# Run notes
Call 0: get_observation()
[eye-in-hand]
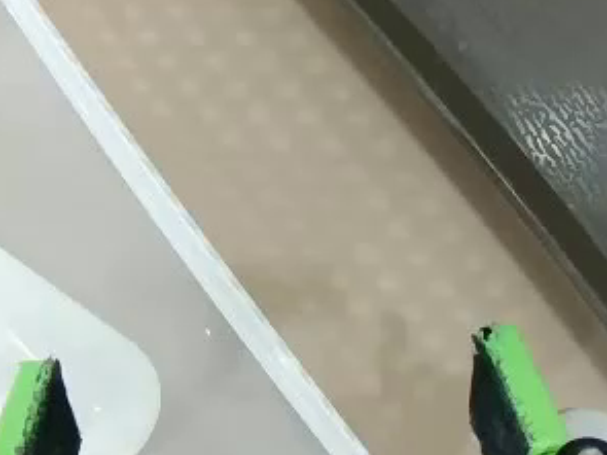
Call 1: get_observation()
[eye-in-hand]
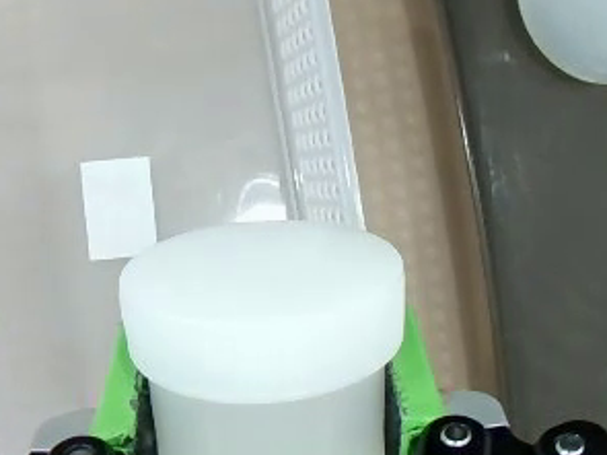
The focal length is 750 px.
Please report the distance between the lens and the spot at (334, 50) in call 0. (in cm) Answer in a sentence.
The distance between the camera and the spot at (334, 50) in call 0 comes out to 24.6 centimetres.
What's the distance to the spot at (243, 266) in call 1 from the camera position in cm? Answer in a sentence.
The photo places the spot at (243, 266) in call 1 at a depth of 12.9 centimetres.
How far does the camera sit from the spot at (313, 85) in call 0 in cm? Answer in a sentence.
Looking through the camera, the spot at (313, 85) in call 0 is about 24.7 centimetres away.
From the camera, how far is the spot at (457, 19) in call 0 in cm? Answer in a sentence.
The photo places the spot at (457, 19) in call 0 at a depth of 24.1 centimetres.
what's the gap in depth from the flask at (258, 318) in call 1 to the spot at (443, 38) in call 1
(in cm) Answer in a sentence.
Along the optical axis, the spot at (443, 38) in call 1 lies beyond the flask at (258, 318) in call 1 by 25.7 centimetres.
